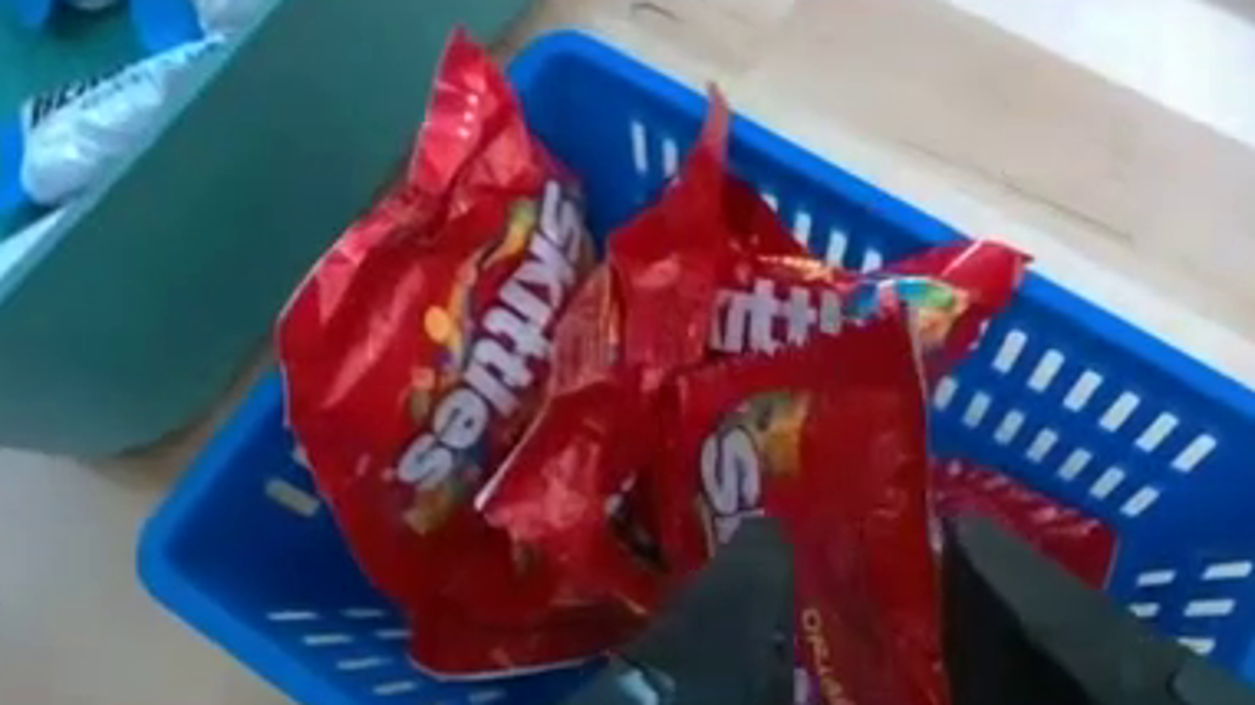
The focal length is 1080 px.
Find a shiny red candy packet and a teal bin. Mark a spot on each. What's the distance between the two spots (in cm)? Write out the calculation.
Shiny red candy packet: pixel (433, 298), depth ≈ 16.3 cm
Teal bin: pixel (110, 344), depth ≈ 17.7 cm
Offset in the image plane ≈ 5.9 cm
Depth offset = 17.7 - 16.3 = 1.4 cm
Distance = √(offset in the image plane² + depth offset²) = √(5.9² + 1.4²) = 6.1 cm
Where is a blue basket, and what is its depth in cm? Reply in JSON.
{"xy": [1075, 403], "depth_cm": 18.6}
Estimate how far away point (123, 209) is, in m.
0.159
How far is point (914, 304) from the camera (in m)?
0.163
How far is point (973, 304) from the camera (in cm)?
16.5
